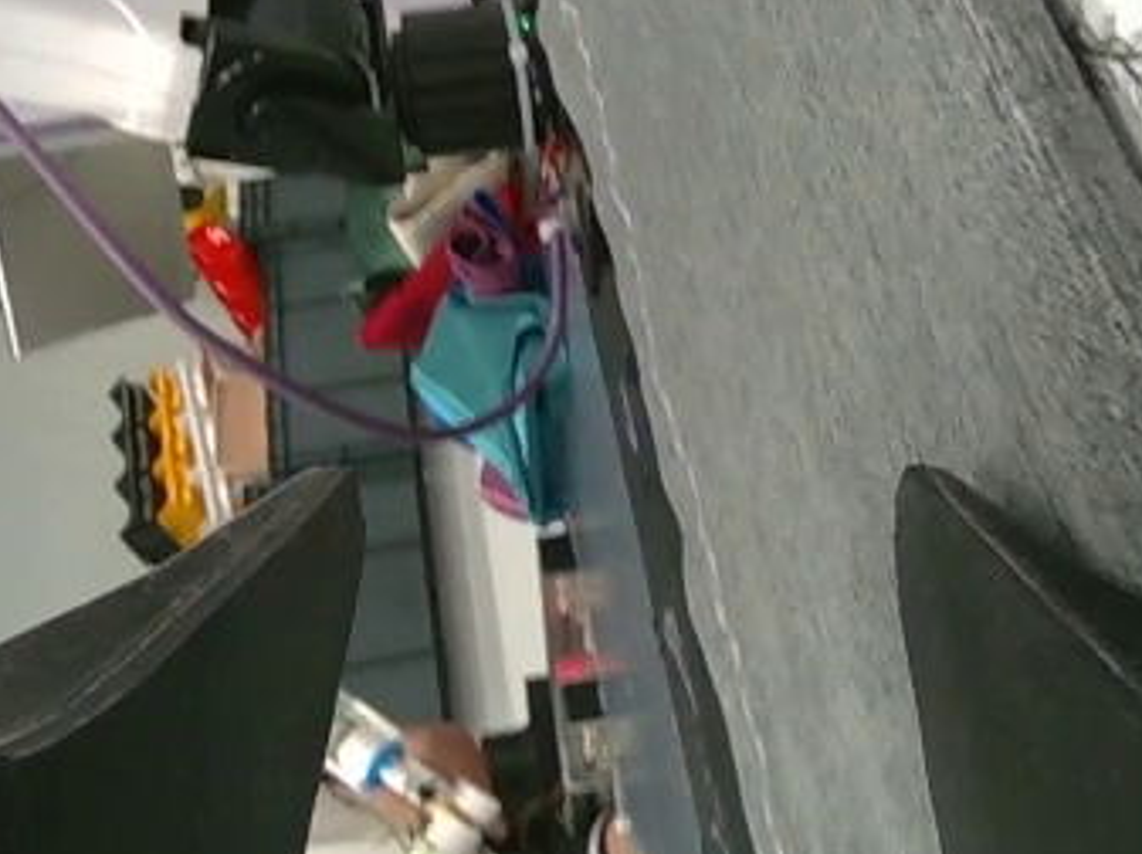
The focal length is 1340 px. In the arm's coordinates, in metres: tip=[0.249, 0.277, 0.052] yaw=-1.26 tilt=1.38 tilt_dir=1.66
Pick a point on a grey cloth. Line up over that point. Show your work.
Grey cloth: at (896, 255)
Going straight down, the gripper lands at: (970, 447)
Offset right in the picture ≈ -0.028 m
Offset up in the picture ≈ 0.008 m
Picture right, in the arm's axes = (cos(yaw), sin(yaw)) = (cos(-1.26), sin(-1.26)) = (0.306, -0.952)
Picture up, in the arm's axes = (-sin(yaw), cos(yaw)) = (0.952, 0.306)
Move = offset right * picture right + offset up * picture up = -0.028 * (0.306, -0.952) + 0.008 * (0.952, 0.306) = (-0.001, 0.029) m
New position = tip + move = (0.249, 0.277) + (-0.001, 0.029) = (0.248, 0.306) m
Distance to move = sqrt((-0.001)^2 + 0.029^2) = 0.029 m
Already lined up (within 0.02 m)? 0.029 >= 0.02, so no
